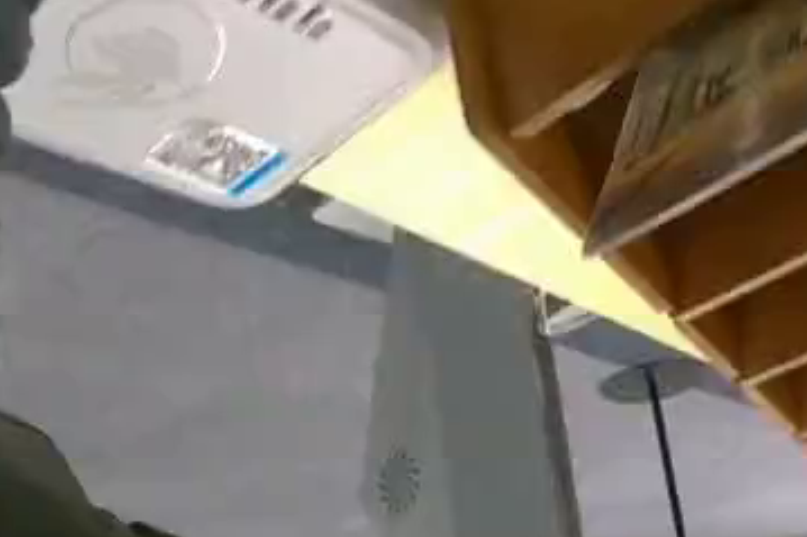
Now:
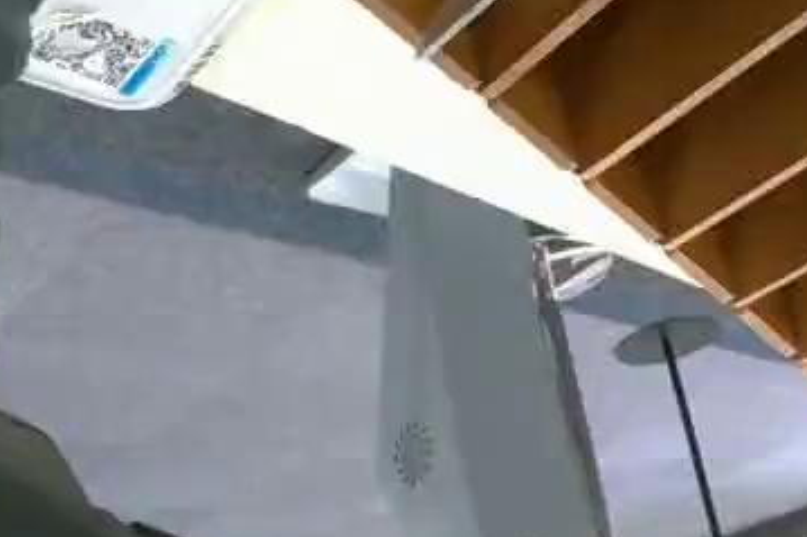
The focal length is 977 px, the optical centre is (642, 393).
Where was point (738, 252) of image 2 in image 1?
[805, 391]
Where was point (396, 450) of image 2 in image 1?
[382, 478]
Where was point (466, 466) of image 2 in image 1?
[452, 498]
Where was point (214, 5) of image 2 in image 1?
[333, 127]
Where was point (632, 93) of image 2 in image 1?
[731, 252]
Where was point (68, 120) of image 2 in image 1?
hidden
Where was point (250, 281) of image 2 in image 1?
[245, 294]
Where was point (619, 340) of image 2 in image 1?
[605, 377]
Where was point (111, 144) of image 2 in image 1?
hidden
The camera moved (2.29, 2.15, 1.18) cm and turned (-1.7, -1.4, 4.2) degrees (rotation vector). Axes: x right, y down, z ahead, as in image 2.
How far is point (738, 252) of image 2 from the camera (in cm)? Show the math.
In image 1: (805, 391)
Lens distortion: small
With the camera's turn undone = (805, 391) rotated by (1.7, 1.4, -4.2) degrees = (828, 349)
Disparity in y = 349 - 252 = 97 px
Pixels from centre = 349 - 393 = -44 px
Depth = (focal length * move down - pixels from centre * move ahead) / disparity = (977 * 2.15 - (-44) * 1.18) / 97 = (2100.55 - (-51.92)) / 97 = 2152.47 / 97 = 22.2 cm
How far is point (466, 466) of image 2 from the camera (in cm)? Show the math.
In image 1: (452, 498)
Lens distortion: small
With the camera's turn undone = (452, 498) rotated by (1.7, 1.4, -4.2) degrees = (484, 481)
Disparity in x = 484 - 466 = 18 px
Pixels from centre = 484 - 642 = -158 px
Depth = (focal length * move right - pixels from centre * move ahead) / disparity = (977 * 2.29 - (-158) * 1.18) / 18 = (2237.33 - (-186.44)) / 18 = 2423.77 / 18 = 134.7 cm
